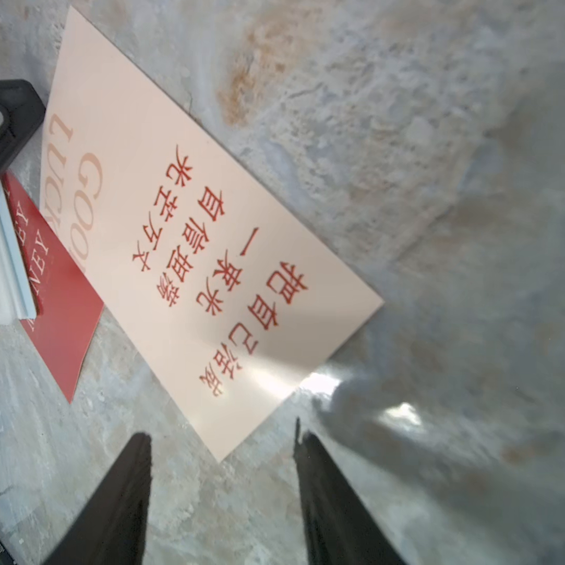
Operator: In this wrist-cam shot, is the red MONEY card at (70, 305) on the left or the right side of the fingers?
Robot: Left, that's it.
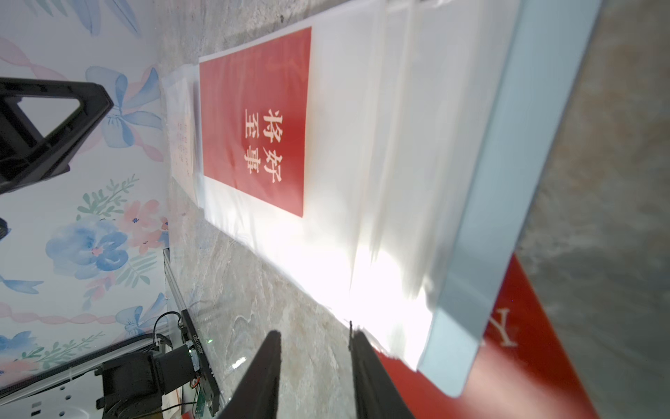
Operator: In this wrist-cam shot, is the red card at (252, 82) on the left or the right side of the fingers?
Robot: Left, that's it.
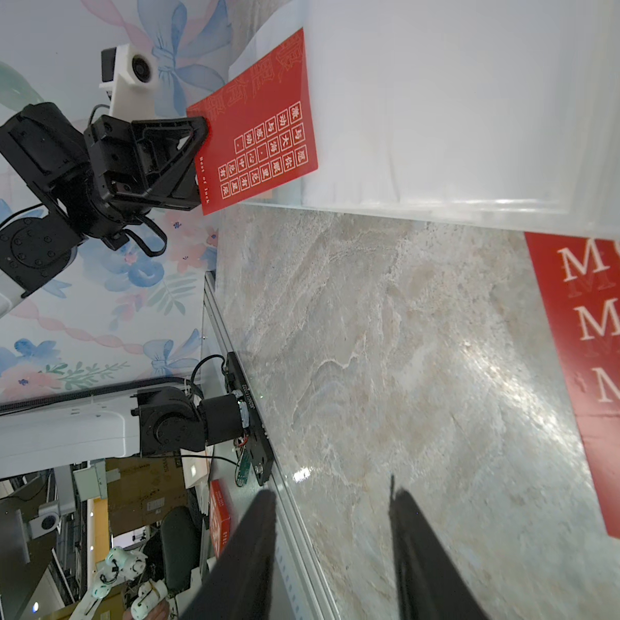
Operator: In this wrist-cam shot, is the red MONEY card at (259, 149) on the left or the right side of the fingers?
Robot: Left, that's it.
